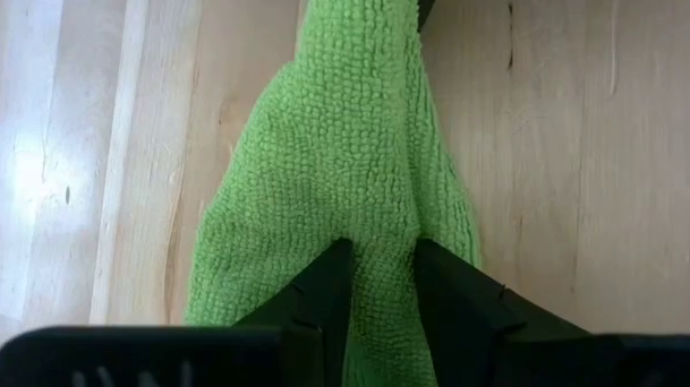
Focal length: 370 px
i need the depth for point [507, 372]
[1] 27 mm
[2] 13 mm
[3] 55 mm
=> [3]
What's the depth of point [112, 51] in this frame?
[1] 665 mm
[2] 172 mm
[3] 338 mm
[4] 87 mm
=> [2]
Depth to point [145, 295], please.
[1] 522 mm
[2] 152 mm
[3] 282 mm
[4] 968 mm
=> [2]
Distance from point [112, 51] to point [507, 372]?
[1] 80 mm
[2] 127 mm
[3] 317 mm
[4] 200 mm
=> [4]
